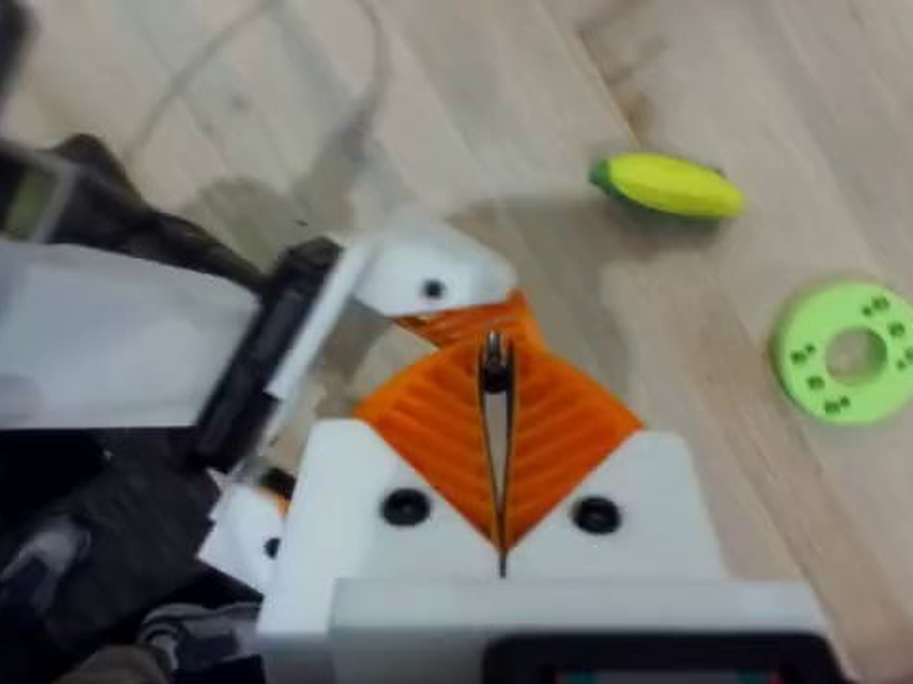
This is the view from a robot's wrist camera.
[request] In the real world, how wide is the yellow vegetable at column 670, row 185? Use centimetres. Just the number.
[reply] 3.5
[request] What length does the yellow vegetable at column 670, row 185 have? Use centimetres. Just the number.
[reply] 9.2
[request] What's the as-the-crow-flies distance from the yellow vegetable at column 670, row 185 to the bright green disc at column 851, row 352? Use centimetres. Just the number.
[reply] 16.5
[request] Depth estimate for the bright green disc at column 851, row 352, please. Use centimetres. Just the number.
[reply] 44.6
